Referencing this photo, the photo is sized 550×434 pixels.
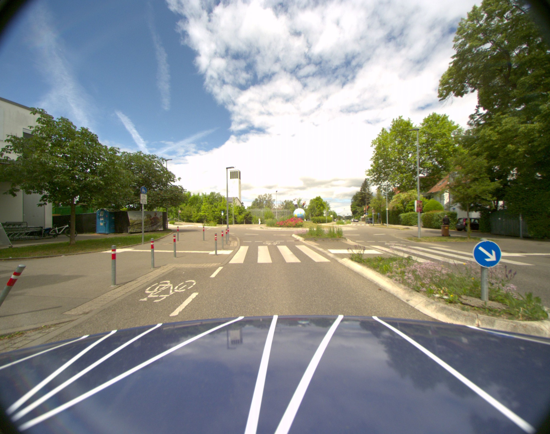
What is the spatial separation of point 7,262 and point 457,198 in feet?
75.3

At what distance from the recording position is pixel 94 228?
1740 centimetres

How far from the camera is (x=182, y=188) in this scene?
62.3 ft

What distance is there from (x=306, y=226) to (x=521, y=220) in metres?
18.8

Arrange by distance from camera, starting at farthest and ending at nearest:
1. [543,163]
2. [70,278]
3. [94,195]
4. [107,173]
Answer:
1. [543,163]
2. [94,195]
3. [107,173]
4. [70,278]

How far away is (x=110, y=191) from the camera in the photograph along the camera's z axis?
9984 millimetres

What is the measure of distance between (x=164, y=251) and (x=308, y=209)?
5138cm

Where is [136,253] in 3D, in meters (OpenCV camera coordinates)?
(-6.36, 1.58, 8.78)

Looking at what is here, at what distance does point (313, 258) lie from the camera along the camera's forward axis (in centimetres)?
777

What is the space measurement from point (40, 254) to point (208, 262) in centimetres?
796

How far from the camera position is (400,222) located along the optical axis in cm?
3850

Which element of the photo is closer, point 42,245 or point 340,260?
point 340,260

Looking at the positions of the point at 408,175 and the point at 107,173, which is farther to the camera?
the point at 408,175

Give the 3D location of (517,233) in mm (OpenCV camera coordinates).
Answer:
(17398, 1041, 13936)

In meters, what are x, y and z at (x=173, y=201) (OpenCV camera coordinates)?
(-9.62, -1.62, 18.06)

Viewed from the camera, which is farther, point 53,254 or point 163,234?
point 163,234

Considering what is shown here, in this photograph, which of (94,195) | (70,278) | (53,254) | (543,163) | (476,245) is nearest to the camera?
(70,278)

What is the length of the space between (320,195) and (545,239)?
5285 centimetres

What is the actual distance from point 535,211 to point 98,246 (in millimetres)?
25925

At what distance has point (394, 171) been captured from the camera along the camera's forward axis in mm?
40976

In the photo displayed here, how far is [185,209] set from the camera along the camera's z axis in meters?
47.3

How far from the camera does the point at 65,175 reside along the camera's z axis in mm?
9085

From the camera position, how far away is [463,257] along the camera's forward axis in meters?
7.92
